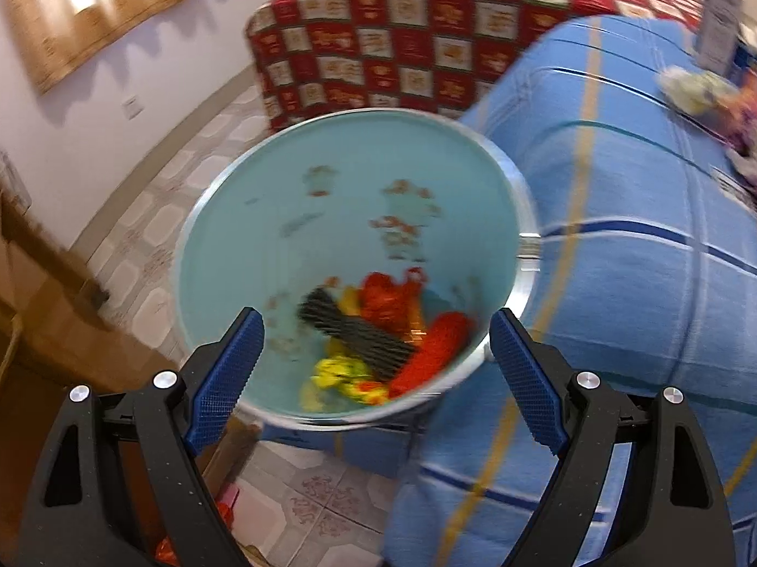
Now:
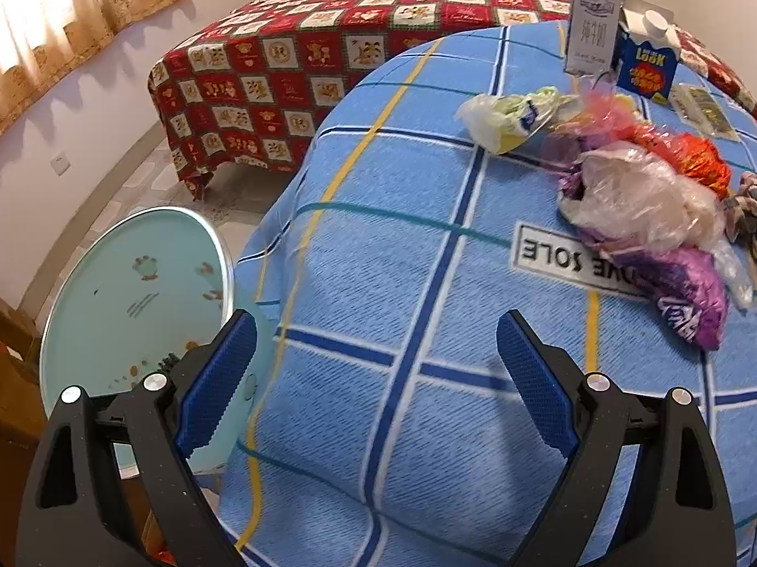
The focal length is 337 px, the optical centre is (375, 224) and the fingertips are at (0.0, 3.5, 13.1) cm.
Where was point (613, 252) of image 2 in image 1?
out of view
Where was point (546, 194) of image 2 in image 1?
[718, 151]
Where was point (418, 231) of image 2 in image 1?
[664, 154]
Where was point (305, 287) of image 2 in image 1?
[602, 185]
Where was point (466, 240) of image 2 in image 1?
[693, 168]
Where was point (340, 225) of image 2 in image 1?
[610, 139]
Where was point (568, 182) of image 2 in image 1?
[734, 145]
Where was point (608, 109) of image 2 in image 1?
out of view
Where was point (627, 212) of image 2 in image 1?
out of view
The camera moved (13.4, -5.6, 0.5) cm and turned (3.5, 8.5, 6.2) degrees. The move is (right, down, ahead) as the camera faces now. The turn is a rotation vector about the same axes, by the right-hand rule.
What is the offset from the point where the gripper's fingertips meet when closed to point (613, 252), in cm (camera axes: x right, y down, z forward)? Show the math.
In image 1: out of view, so can't triangulate
Depth by eye ≈ 13.6 cm
Right of the camera ≈ 11.8 cm
Down from the camera ≈ 1.4 cm
Offset = (right, down, depth) - fingertips = (11.8, 1.4, 13.6) - (0.0, 3.5, 13.1) = (11.8, -2.1, 0.5) cm
Between the fingers? no
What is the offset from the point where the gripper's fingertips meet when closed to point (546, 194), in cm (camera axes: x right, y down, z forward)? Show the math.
In image 1: (718, 151)
Lens distortion: too large to triangulate
Depth by eye ≈ 19.0 cm
Right of the camera ≈ 10.6 cm
Down from the camera ≈ -1.8 cm
Offset = (right, down, depth) - fingertips = (10.6, -1.8, 19.0) - (0.0, 3.5, 13.1) = (10.6, -5.3, 5.9) cm
Between the fingers? no
